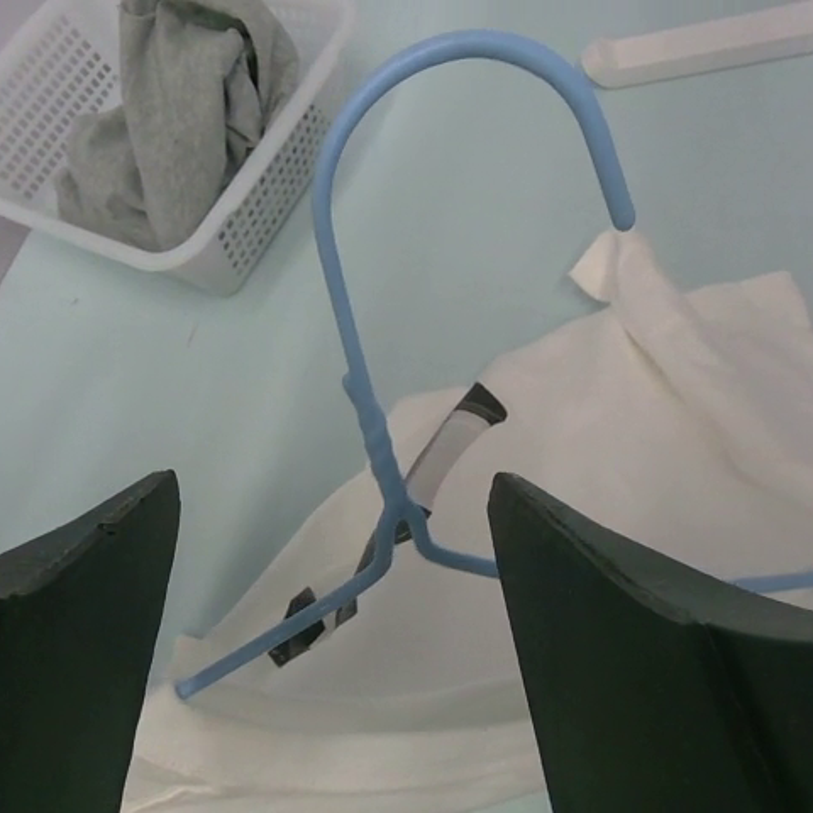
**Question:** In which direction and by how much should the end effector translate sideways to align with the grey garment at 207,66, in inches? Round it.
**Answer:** 3 in to the left

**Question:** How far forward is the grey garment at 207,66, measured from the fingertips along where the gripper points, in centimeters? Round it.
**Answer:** 35 cm

